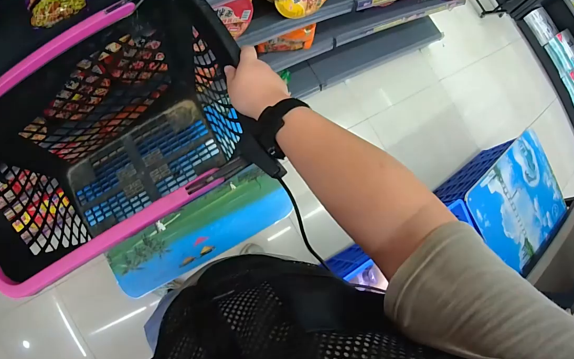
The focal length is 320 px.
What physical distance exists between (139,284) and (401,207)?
0.834 meters

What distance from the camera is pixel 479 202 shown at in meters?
1.148

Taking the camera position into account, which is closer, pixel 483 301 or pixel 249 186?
pixel 483 301

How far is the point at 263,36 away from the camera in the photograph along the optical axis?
861 millimetres

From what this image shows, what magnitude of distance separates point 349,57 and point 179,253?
3.831ft

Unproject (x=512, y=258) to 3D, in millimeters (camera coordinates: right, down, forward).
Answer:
(998, 357, 1146)

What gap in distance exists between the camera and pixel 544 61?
6.276 ft

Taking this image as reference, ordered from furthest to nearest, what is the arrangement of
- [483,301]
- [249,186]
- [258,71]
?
[249,186] → [258,71] → [483,301]

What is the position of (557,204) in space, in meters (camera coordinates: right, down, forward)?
(1.428, 0.148, 1.250)

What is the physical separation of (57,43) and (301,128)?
44.3 centimetres

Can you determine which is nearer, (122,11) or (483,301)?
(483,301)

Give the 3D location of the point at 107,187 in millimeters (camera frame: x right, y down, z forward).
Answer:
(-507, 26, 814)

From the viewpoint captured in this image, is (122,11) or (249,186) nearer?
(122,11)

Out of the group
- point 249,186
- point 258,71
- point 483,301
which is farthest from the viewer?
point 249,186

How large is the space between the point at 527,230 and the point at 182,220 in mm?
1467

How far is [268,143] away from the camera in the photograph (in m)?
0.407

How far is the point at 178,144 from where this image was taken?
2.856 feet

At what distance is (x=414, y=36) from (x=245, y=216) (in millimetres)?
1418

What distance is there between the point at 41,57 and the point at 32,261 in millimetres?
402

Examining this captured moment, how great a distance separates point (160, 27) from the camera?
0.553 m

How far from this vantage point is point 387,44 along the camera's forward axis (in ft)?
5.070

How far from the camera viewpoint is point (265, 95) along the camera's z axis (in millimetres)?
407

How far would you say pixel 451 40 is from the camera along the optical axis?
1.735 m
